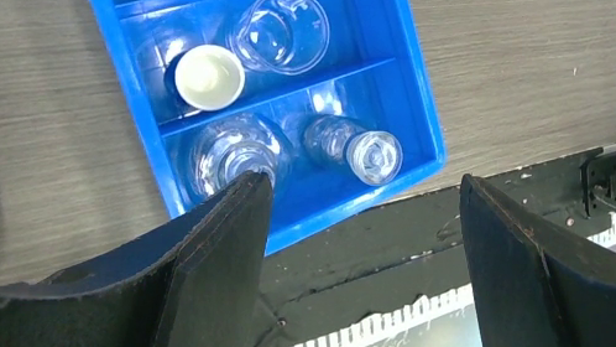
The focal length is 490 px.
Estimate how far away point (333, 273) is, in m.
0.434
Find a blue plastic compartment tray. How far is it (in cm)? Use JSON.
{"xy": [377, 74], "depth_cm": 40.2}
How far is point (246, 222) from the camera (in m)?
0.119
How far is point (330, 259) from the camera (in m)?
0.432
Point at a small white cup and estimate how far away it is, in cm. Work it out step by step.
Location: (209, 74)
Edge pixels: (175, 77), (244, 77)
Size in the image = 244 - 175 = 69 px
Physical size ≈ 4.5 cm
Distance from the camera = focal length · physical size / size in the image = 490 · 4.5 / 69 = 32.0 cm
